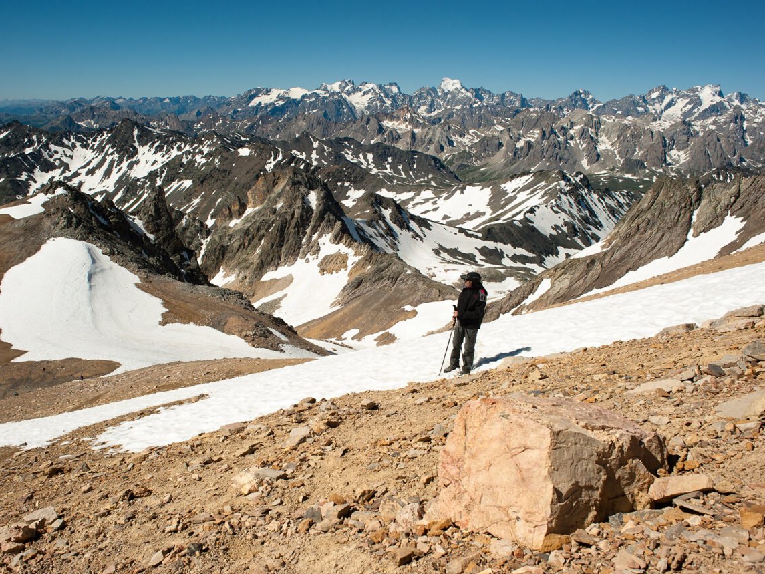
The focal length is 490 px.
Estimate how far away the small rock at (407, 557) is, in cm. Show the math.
Endpoints: (393, 561), (416, 548)
Real size ≈ 30.4 cm
Apparent size = √((416 − 393)² + (561 − 548)²) = 26 px
Depth = focal length × real size / apparent size = 490 × 30.4 / 26 = 572.9 cm
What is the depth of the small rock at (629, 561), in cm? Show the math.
Endpoints: (613, 562), (645, 562)
Real size ≈ 30.1 cm
Apparent size = 645 − 613 = 32 px
Depth = focal length × real size / apparent size = 490 × 30.1 / 32 = 460.9 cm
